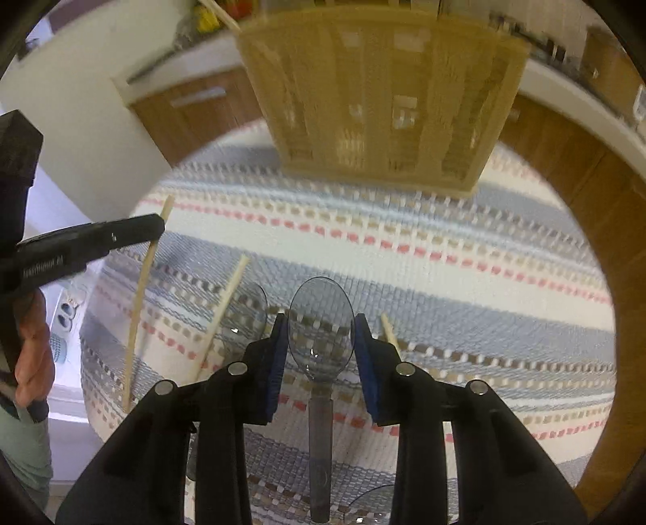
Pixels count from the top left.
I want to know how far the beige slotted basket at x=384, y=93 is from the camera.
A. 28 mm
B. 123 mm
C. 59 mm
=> B
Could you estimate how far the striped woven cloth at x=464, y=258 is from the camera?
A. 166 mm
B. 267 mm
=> A
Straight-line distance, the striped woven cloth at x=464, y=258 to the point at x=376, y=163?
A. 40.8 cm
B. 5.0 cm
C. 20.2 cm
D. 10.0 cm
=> D
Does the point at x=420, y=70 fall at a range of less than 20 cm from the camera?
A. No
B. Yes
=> B
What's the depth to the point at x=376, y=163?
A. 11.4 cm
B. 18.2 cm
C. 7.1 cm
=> B
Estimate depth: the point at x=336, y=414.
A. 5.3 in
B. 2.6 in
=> A
